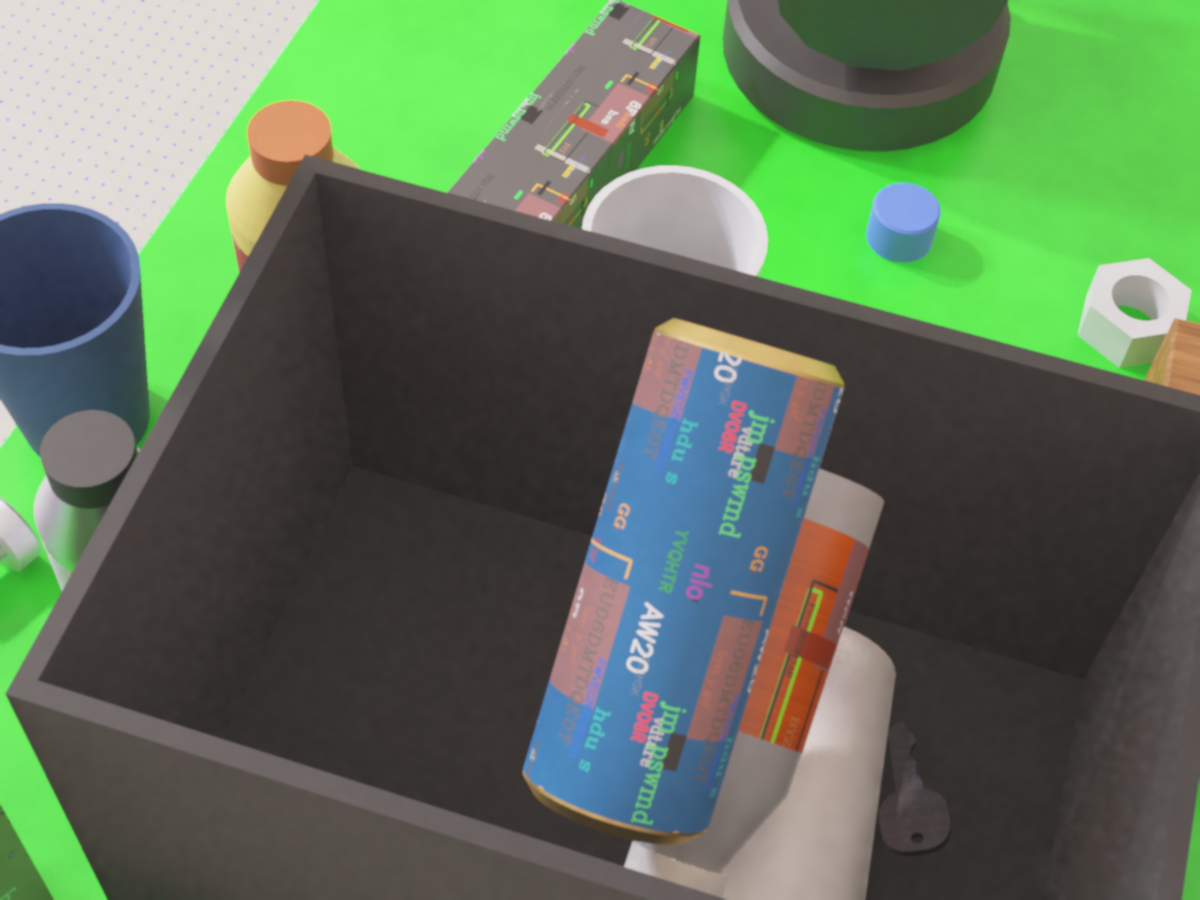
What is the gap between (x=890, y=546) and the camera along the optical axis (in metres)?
0.653

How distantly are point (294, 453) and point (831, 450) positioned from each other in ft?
0.607

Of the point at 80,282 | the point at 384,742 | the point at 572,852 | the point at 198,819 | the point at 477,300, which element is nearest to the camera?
the point at 572,852

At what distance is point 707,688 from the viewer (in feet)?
1.586

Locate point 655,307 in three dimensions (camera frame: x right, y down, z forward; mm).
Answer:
(18, -45, 587)

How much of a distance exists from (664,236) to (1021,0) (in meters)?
0.299

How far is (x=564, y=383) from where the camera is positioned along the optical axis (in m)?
0.635

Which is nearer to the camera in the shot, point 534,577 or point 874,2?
point 534,577

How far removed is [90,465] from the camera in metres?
0.596

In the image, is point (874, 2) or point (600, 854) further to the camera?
point (874, 2)

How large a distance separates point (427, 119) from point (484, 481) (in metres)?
0.208

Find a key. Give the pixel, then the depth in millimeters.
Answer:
(911, 804), 602 millimeters

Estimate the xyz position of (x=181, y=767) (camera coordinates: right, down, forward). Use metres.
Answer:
(-0.109, 0.083, 0.484)

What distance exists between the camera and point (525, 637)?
2.245ft

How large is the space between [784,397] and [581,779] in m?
0.112

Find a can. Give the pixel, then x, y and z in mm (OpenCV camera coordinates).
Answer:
[681,583], at (21, 34, 478)

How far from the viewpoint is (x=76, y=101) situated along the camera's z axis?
1.823 m

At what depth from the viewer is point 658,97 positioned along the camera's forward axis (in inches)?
31.53

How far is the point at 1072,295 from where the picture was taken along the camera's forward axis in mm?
790
